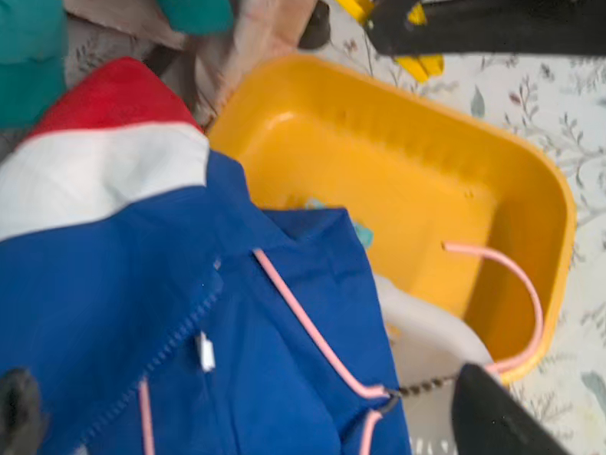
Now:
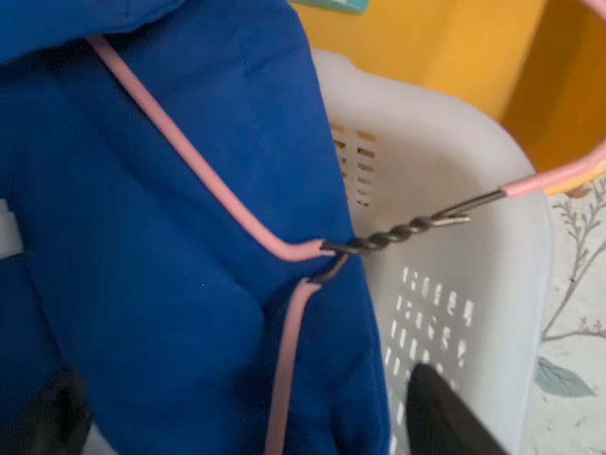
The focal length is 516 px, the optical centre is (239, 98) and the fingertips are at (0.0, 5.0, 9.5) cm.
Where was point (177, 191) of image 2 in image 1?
[296, 346]
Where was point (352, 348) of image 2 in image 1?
out of view
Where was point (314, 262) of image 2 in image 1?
[378, 400]
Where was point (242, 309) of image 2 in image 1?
[329, 428]
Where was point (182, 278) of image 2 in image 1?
[298, 401]
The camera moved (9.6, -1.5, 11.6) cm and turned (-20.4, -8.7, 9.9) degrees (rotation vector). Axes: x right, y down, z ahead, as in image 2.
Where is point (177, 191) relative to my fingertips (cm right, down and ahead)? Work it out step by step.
In image 1: (296, 346)
Lens distortion: small
With the camera's turn undone = (296, 346) rotated by (20.4, 8.7, -9.9) degrees = (393, 132)
Parallax in x = 393 - 177 = 216 px
Pixels from centre = 393 - 239 = 154 px
Depth = (focal length × move right - pixels from centre × move ahead) / parallax = (516 × 9.6 - 154 × 11.6) / 216 = (4953.6 - 1786.4) / 216 = 3167.2 / 216 = 14.7 cm
Right of the camera = (x - centre x) × depth / focal length = (177 - 239) × 14.7 / 516 = -1.8 cm
Down from the camera = (y - centre y) × depth / focal length = (191 - 98) × 14.7 / 516 = 2.6 cm
From the fingertips = (right, down, depth) - fingertips = (-1.8, 2.6, 14.7) - (0.0, 5.0, 9.5) = (-1.8, -2.4, 5.2) cm
Between the fingers? no
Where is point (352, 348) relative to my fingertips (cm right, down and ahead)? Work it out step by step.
In image 1: out of view, so can't triangulate
Depth by eye ≈ 13.6 cm
Right of the camera ≈ 3.0 cm
Down from the camera ≈ 6.2 cm
From the fingertips = (right, down, depth) - fingertips = (3.0, 6.2, 13.6) - (0.0, 5.0, 9.5) = (3.0, 1.2, 4.1) cm
Between the fingers? no
